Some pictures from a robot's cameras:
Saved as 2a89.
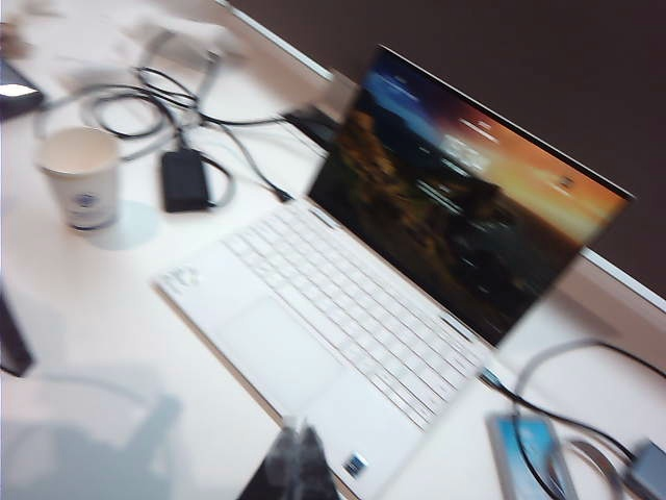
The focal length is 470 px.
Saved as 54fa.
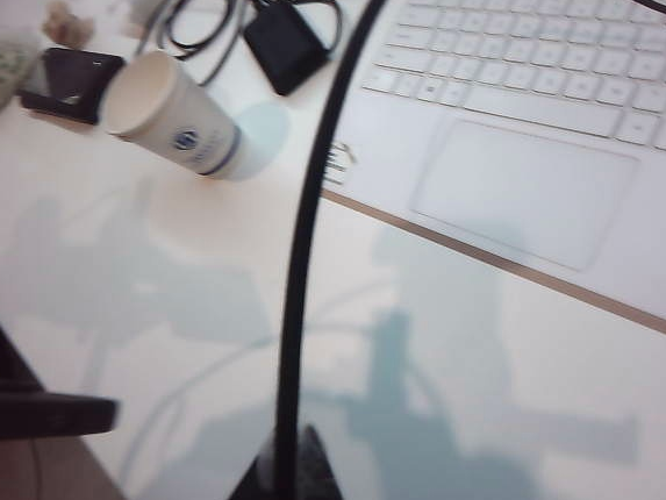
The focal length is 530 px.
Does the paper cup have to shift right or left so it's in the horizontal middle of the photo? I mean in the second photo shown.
Right
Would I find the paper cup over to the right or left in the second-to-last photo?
Left
